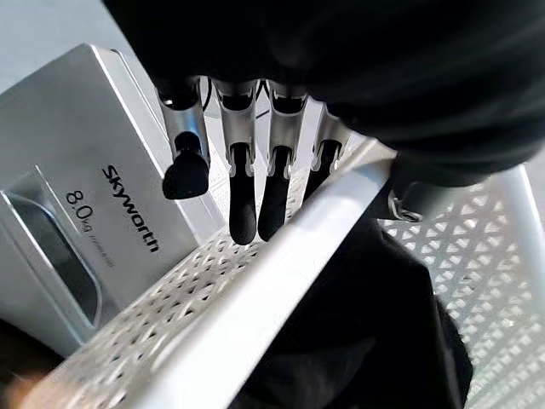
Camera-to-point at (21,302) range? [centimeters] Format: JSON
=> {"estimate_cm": 19.1}
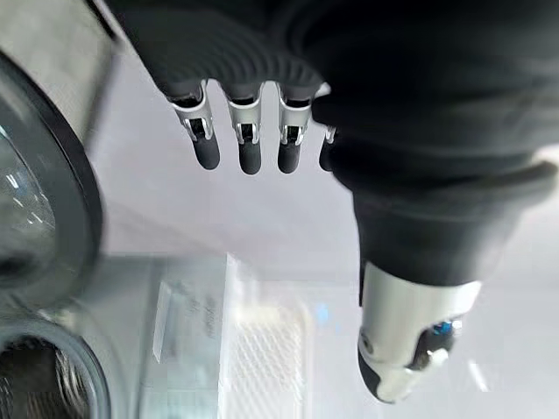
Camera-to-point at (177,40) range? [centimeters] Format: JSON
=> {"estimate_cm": 7.3}
